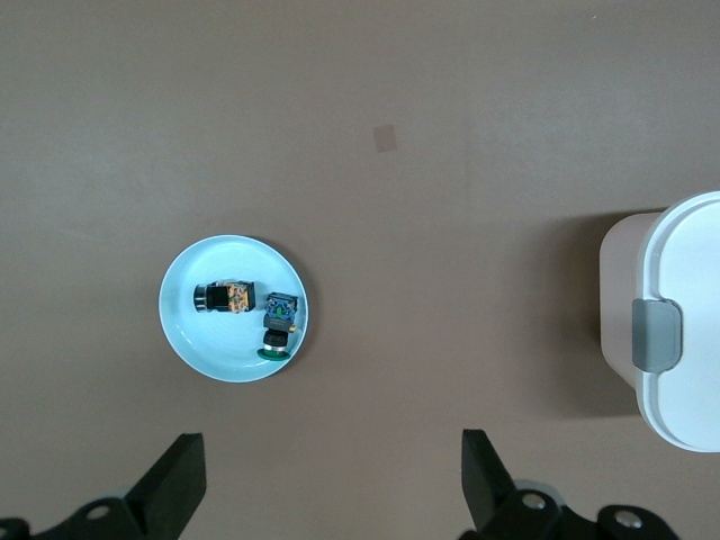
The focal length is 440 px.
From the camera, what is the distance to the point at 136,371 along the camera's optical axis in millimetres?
567

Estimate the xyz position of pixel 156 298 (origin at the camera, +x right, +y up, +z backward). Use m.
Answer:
(-0.262, -0.030, -0.551)

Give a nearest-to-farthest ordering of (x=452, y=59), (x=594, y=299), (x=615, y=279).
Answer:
(x=615, y=279) < (x=452, y=59) < (x=594, y=299)

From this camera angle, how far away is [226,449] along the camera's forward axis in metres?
0.577

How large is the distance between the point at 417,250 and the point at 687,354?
28.2 centimetres

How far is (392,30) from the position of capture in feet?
1.608

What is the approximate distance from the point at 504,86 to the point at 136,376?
58.0cm

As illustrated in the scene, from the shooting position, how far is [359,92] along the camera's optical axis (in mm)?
502

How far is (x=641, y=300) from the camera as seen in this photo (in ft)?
1.238

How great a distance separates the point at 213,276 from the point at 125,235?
4.79 inches

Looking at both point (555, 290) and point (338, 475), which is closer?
point (555, 290)

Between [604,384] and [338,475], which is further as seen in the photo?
[338,475]

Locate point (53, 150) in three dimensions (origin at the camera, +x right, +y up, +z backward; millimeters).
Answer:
(-379, 153, -528)

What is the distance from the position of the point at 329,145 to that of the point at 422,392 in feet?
1.064

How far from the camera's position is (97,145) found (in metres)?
0.525

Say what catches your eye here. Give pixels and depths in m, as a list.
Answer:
- plate [215,348]: 0.553 m
- orange switch [222,297]: 0.513 m
- green-capped switch [278,326]: 0.522 m

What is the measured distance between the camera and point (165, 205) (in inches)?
20.96

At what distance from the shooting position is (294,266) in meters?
0.536
